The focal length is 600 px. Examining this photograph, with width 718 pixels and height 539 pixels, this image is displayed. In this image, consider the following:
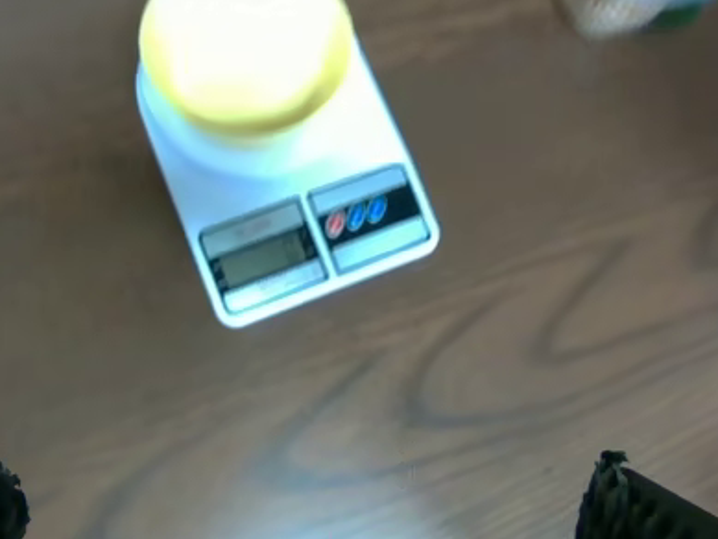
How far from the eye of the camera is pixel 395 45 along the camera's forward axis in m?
0.442

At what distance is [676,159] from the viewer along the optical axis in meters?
0.455

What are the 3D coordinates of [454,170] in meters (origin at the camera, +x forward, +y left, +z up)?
(0.425, -0.065, 0.068)

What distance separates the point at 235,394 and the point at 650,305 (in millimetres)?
285

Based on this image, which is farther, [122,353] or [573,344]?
[573,344]

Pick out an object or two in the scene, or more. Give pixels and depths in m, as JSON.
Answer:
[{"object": "bowl", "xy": [248, 39], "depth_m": 0.372}, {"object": "scale", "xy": [301, 233], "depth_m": 0.377}]

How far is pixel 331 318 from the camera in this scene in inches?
15.17

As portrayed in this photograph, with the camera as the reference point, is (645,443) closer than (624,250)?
Yes

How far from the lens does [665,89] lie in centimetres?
46.9

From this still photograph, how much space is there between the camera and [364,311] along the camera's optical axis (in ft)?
1.279

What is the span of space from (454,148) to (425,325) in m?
0.128

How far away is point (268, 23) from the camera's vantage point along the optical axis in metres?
0.370

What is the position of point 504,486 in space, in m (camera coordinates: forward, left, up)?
(0.377, -0.090, -0.135)

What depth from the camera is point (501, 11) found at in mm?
463

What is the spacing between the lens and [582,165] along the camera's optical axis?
0.442 metres

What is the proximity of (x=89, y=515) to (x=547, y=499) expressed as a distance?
0.278m

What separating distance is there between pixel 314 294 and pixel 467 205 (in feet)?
0.414

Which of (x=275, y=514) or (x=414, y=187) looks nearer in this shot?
(x=275, y=514)
